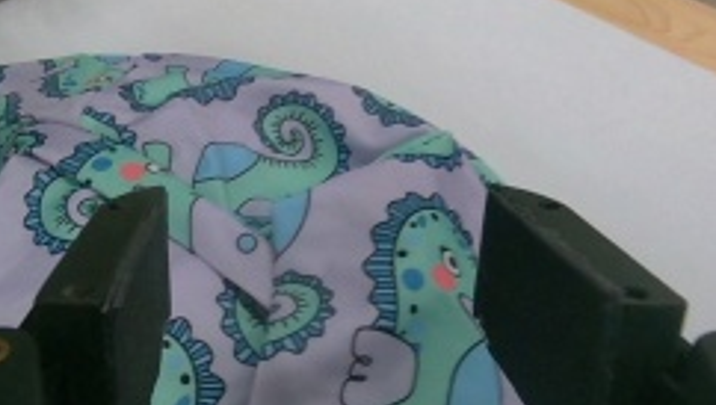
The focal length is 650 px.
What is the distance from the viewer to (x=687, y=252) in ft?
0.919

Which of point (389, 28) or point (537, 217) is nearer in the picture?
point (537, 217)

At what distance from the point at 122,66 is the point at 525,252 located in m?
0.237

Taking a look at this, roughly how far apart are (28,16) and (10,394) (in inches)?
13.86

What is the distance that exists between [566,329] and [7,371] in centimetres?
6.5

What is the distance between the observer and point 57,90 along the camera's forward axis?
0.258 meters

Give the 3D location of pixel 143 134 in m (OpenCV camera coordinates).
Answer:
(-0.076, -0.024, 0.220)

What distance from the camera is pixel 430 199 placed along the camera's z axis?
8.03 inches

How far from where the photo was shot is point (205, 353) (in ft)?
0.577

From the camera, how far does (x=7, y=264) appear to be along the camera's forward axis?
18.4 centimetres

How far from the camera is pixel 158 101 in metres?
0.244

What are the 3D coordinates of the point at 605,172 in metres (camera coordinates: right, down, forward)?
(0.108, -0.013, 0.305)

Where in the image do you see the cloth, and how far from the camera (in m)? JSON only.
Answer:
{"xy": [261, 288], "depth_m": 0.186}

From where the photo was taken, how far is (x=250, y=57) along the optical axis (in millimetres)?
337

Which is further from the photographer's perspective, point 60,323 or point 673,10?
point 673,10

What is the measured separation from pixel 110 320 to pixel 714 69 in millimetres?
411

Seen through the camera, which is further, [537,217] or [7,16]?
[7,16]

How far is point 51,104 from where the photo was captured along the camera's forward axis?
9.11 inches
